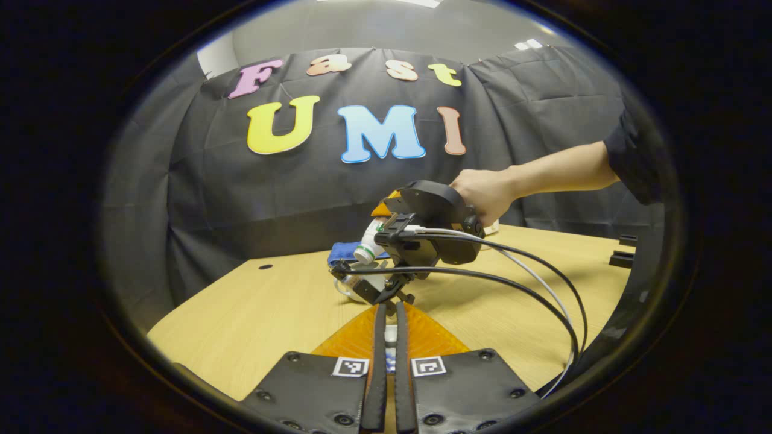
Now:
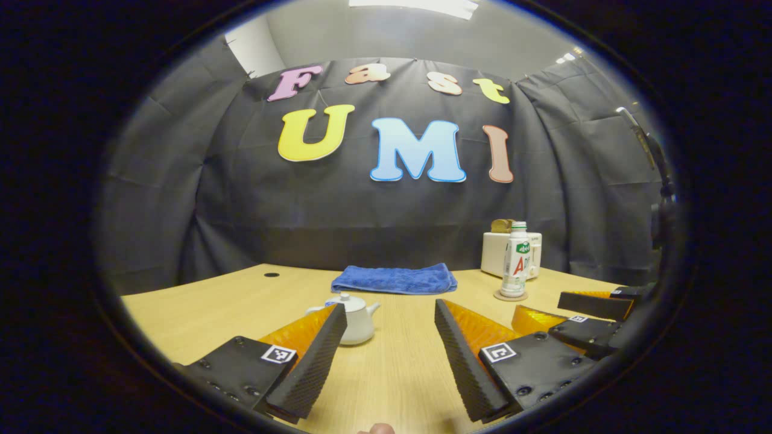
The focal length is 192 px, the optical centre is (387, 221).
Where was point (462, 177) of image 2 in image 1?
[422, 153]
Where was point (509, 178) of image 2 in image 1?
[462, 151]
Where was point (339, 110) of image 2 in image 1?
[305, 101]
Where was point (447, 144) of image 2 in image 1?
[407, 126]
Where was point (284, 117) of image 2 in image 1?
[249, 112]
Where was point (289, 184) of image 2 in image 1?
[264, 177]
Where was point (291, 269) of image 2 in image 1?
[280, 258]
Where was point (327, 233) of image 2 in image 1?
[309, 217]
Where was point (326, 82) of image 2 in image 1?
[287, 75]
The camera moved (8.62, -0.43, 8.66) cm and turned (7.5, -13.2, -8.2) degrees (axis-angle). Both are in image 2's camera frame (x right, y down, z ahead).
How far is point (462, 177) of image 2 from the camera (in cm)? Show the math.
Same point in image 1: (422, 153)
Lens distortion: too large to triangulate
Depth ≈ 70.7 cm
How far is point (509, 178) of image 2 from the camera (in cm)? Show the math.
Same point in image 1: (462, 151)
Lens distortion: too large to triangulate
Depth ≈ 71.9 cm
